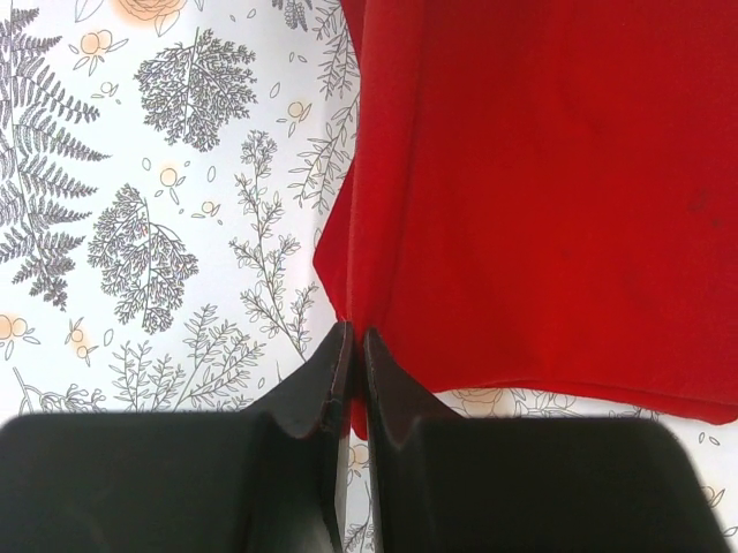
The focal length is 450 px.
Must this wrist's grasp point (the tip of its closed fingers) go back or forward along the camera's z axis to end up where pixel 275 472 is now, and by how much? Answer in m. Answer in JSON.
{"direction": "back", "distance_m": 0.104}

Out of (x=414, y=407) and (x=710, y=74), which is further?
(x=710, y=74)

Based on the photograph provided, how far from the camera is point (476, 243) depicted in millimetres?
193

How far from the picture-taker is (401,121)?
151 millimetres

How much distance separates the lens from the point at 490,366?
0.623 feet

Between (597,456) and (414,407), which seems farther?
(414,407)

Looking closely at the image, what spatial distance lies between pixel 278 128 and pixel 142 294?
0.108 m

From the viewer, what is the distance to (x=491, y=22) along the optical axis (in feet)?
0.605

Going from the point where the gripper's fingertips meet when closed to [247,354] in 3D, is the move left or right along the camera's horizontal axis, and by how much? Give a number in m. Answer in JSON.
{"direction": "left", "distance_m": 0.054}

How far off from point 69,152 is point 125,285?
75mm

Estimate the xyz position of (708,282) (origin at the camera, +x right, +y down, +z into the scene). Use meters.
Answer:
(0.148, 0.001, 0.190)

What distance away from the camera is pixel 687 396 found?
189 mm

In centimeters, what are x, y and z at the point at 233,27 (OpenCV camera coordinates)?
(-6.2, -12.5, 22.0)

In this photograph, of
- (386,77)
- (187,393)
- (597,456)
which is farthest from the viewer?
(187,393)

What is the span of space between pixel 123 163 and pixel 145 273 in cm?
5.7

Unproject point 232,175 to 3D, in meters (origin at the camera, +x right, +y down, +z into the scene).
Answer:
(-0.063, -0.052, 0.222)

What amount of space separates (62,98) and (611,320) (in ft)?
0.940

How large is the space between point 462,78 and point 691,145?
0.099m

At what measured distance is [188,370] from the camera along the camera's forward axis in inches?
8.91

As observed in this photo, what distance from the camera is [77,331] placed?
23.2cm

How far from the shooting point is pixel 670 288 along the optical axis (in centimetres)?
19.1

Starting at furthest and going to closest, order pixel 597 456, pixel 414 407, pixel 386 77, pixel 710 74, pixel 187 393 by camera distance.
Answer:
pixel 187 393 → pixel 710 74 → pixel 386 77 → pixel 414 407 → pixel 597 456

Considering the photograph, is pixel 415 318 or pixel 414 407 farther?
pixel 415 318

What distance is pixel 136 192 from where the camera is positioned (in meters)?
0.228

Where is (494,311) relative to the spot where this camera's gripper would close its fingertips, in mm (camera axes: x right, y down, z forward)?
(58, -5, 42)

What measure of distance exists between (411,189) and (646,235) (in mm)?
103

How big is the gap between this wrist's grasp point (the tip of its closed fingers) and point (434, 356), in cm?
5.3
